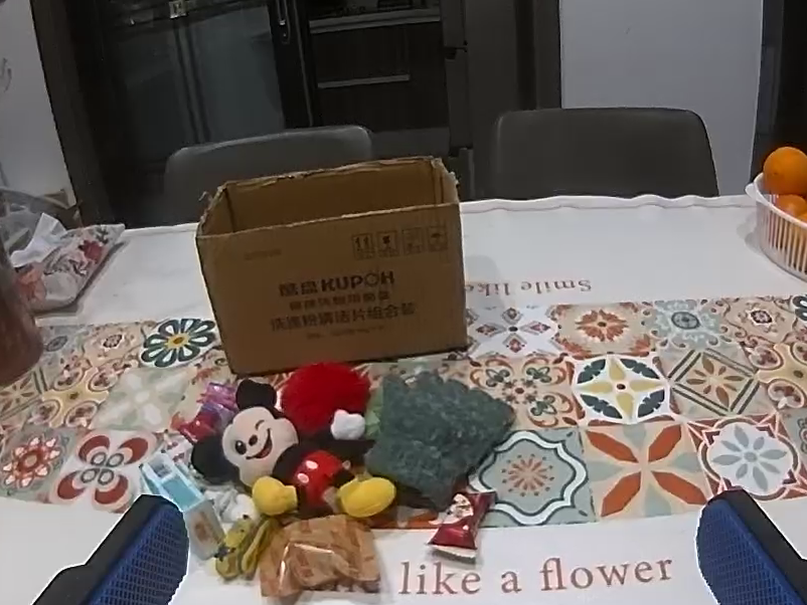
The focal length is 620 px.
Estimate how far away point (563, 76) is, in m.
1.588
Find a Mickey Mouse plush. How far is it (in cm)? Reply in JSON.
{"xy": [296, 446], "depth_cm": 44.9}
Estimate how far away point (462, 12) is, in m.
1.730
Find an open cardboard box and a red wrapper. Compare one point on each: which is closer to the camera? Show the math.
Open cardboard box: pixel (336, 270), depth ≈ 54.0 cm
Red wrapper: pixel (462, 522), depth ≈ 41.0 cm
Comparison: 41.0 < 54.0
Closer to the camera: red wrapper
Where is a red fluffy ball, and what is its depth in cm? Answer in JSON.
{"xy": [326, 396], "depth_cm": 48.2}
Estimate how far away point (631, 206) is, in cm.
87.7
